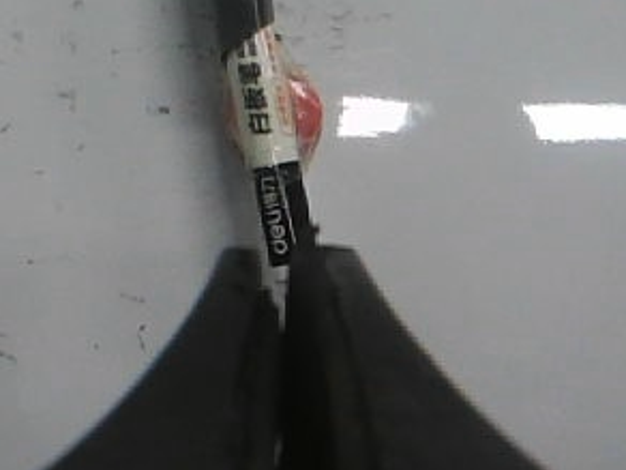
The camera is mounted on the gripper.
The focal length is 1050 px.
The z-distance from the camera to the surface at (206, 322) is 0.11 meters.
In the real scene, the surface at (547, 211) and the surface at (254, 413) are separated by 0.25 meters, point to point.
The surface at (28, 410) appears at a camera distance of 0.33 meters.
